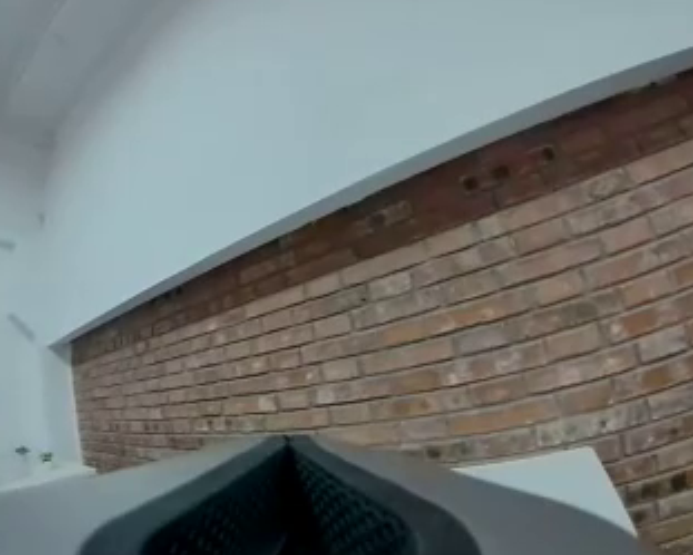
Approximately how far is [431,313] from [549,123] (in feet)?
1.705

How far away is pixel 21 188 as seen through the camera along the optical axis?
5.643 ft

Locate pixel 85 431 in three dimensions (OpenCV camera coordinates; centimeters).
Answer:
(-149.3, 91.8, 151.1)

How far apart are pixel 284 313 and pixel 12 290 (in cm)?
199.3

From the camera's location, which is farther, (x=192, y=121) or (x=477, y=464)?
(x=192, y=121)

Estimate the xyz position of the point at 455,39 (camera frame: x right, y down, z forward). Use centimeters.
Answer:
(26.3, -53.9, 67.1)

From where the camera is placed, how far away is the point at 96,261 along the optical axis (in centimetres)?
130.2

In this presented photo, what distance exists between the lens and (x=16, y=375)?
1392 mm

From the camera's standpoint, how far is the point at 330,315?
2.945 feet

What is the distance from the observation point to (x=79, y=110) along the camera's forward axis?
177.0 centimetres

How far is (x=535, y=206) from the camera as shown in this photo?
0.702 meters

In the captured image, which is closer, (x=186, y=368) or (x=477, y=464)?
(x=477, y=464)

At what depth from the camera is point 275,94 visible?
896 mm

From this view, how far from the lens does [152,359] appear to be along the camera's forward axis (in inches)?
48.86

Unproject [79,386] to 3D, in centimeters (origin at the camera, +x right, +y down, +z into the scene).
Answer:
(-158.0, 67.0, 158.5)

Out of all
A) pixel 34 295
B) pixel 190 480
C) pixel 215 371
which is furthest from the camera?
pixel 34 295

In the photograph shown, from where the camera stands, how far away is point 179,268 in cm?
100.0

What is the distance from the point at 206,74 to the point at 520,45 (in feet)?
3.414

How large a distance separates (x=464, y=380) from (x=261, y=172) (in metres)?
0.730

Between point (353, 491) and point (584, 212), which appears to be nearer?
point (353, 491)

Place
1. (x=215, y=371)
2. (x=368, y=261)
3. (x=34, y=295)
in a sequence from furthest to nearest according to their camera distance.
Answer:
(x=34, y=295) → (x=215, y=371) → (x=368, y=261)

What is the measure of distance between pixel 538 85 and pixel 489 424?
70.5cm

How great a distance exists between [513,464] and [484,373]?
20.4 cm
